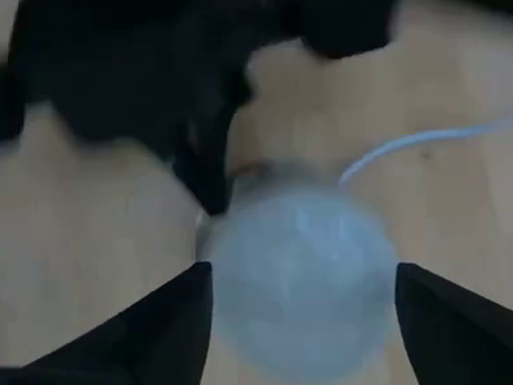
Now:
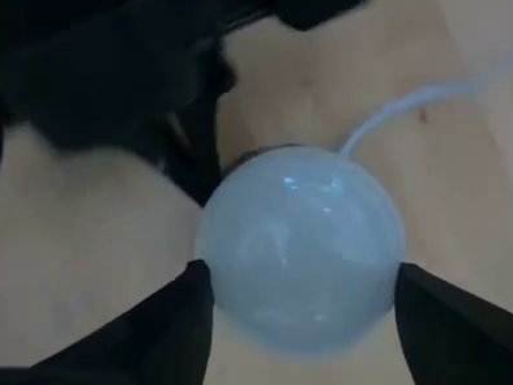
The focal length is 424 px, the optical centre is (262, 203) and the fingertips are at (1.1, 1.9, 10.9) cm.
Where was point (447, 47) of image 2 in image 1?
[460, 95]
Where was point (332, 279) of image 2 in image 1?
[330, 305]
